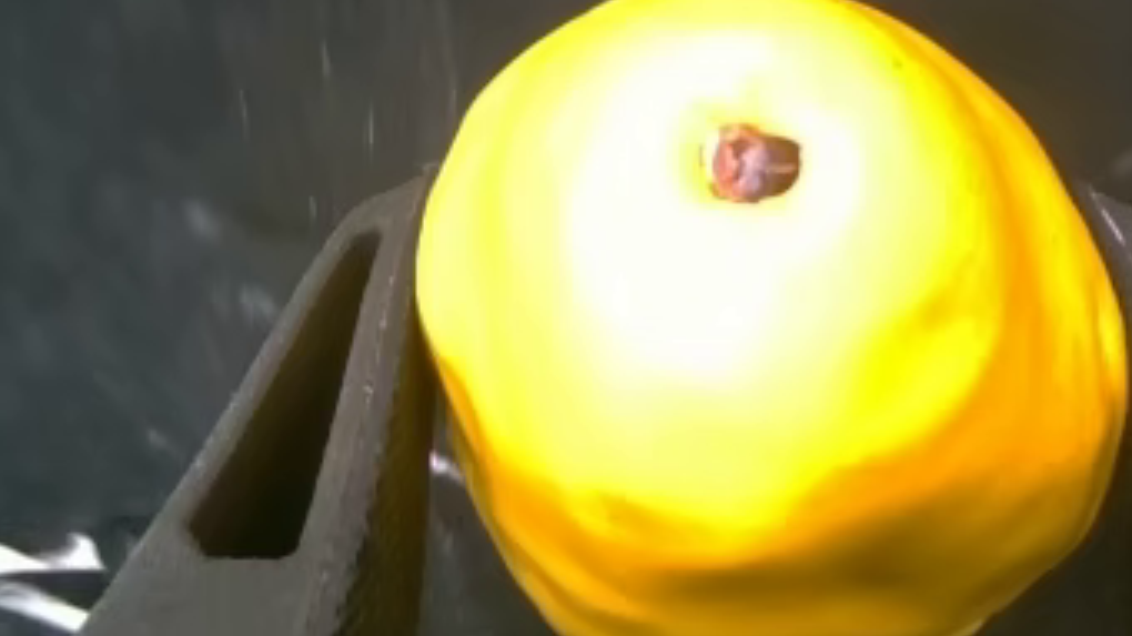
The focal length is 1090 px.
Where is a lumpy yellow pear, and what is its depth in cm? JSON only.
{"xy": [770, 318], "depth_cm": 7.4}
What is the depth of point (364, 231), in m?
0.115
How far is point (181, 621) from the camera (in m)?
0.078
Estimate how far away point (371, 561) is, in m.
0.089
